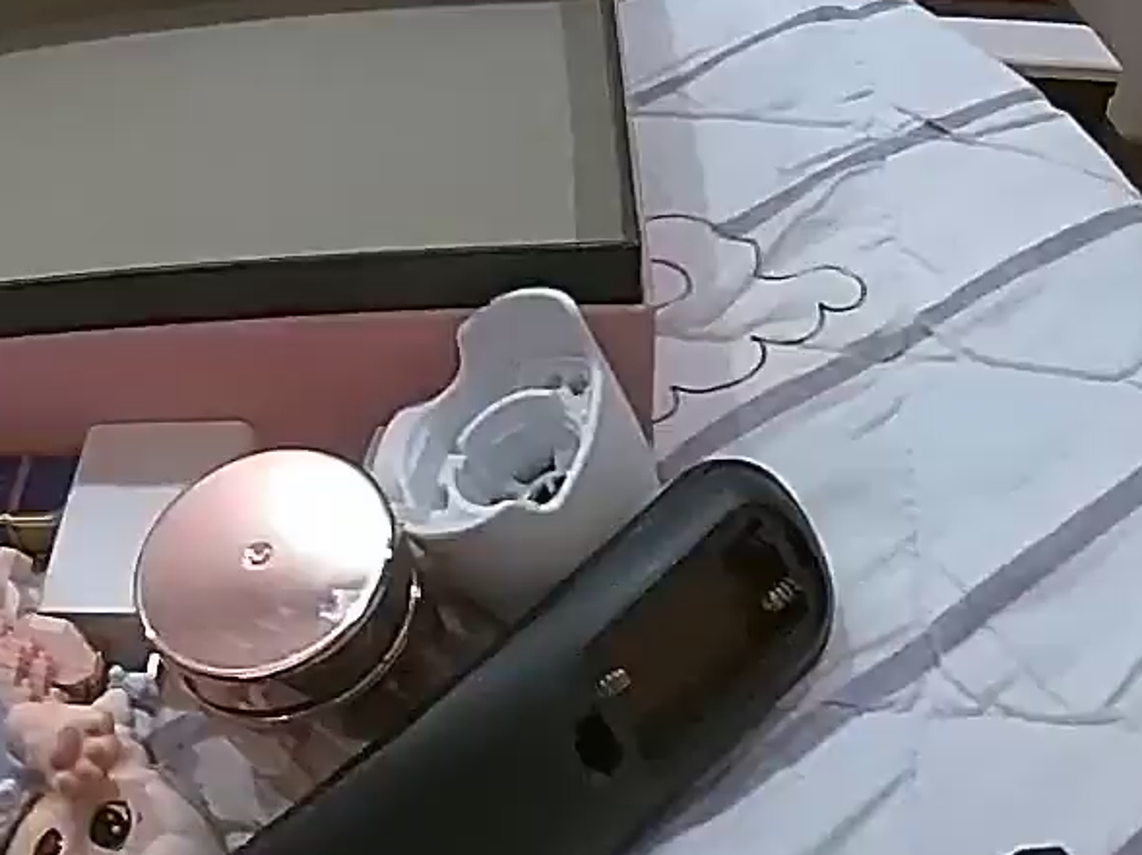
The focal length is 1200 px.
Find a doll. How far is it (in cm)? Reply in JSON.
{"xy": [82, 842], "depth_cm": 18.0}
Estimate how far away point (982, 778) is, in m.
0.20
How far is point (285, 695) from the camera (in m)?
0.18
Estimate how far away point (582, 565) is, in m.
0.20
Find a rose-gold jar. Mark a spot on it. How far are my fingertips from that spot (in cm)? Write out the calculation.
Where the fingertips would meet: at (475, 852), depth ≈ 12.9 cm
Rose-gold jar: at (276, 580), depth ≈ 18.7 cm
Forward = object depth - fingertip depth = 18.7 - 12.9 = 5.8 cm
Right of the fingertips ≈ -3.1 cm
Down from the fingertips ≈ -2.7 cm
Distance = √(forward² + right² + down²) = √(5.8² + (-3.1)² + (-2.7)²) = 7.1 cm
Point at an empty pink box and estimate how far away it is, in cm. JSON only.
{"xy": [101, 380], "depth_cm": 24.6}
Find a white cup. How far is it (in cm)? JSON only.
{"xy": [528, 435], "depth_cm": 23.0}
